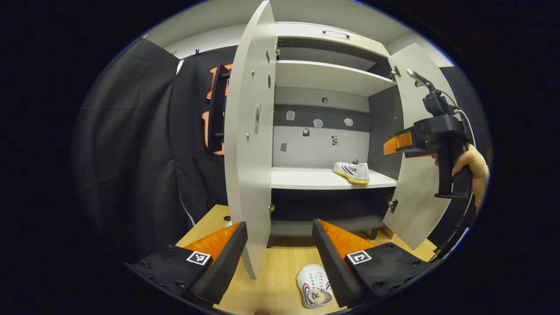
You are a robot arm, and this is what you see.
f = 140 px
Q1. Is the camera closer to the spot at pixel column 184, row 132 than to the shelf at column 315, row 178?
A1. no

Q2. Camera distance of the spot at pixel column 248, row 199?
A2. 18.3cm

Q3. how far is it the spot at pixel column 248, row 199 to the shelf at column 315, row 178
A3. 35.2cm

Q4. Given 40cm, is the spot at pixel column 327, row 84 nearer the camera than that?
A4. no

Q5. how far away is the spot at pixel column 218, row 180 from the camera in this shot
A5. 85.6cm

Q6. How far away does the spot at pixel column 323, row 123 sit from the point where this was shot?
A6. 65.7cm

